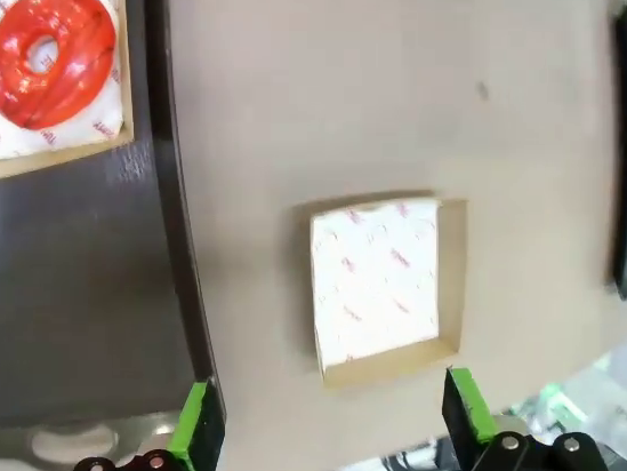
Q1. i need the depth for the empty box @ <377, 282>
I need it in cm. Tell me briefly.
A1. Measured from the camera, the empty box @ <377, 282> is 33.8 cm away.

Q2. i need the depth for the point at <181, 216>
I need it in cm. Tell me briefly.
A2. Measured from the camera, the point at <181, 216> is 27.0 cm away.

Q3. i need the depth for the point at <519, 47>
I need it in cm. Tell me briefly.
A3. Measured from the camera, the point at <519, 47> is 32.7 cm away.

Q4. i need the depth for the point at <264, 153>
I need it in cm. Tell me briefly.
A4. Measured from the camera, the point at <264, 153> is 28.7 cm away.

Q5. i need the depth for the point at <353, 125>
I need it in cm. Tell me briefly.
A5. Measured from the camera, the point at <353, 125> is 30.1 cm away.

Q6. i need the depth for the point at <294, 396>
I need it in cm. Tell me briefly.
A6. Measured from the camera, the point at <294, 396> is 34.0 cm away.

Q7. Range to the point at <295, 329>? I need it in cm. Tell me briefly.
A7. From the lens, the point at <295, 329> is about 32.6 cm away.

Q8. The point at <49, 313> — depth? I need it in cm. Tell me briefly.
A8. From the lens, the point at <49, 313> is about 26.1 cm away.

